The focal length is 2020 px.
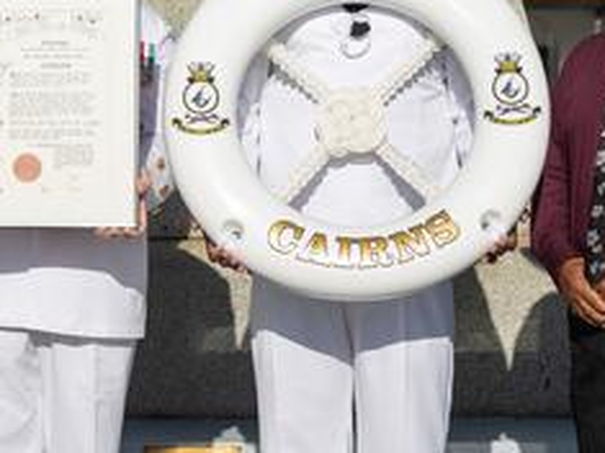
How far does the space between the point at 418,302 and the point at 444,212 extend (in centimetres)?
26

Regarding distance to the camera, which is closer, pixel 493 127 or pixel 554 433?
pixel 493 127

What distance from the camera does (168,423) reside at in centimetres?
562

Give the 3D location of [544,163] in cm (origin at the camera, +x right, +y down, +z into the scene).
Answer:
(50, -13, 413)

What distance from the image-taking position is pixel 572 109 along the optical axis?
416cm

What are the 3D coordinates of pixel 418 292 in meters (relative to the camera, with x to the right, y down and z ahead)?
(0.23, 0.13, 4.06)

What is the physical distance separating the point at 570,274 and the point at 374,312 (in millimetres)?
408

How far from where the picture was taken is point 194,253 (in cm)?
559

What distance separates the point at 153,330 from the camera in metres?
5.62

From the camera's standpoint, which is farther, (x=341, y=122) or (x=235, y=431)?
(x=235, y=431)

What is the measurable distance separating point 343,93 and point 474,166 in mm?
301

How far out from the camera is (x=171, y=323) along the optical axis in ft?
18.4

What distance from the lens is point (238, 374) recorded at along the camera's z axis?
563 cm

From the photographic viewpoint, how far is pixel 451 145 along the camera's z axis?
417cm

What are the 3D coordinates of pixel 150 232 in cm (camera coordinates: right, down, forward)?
(-42, 2, 557)

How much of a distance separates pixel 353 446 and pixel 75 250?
745 millimetres

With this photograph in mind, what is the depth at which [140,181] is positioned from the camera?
4.15m

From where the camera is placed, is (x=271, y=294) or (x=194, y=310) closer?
(x=271, y=294)

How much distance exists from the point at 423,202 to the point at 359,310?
26 cm

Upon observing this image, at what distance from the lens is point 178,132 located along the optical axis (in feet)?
13.2

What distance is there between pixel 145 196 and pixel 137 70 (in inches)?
10.4
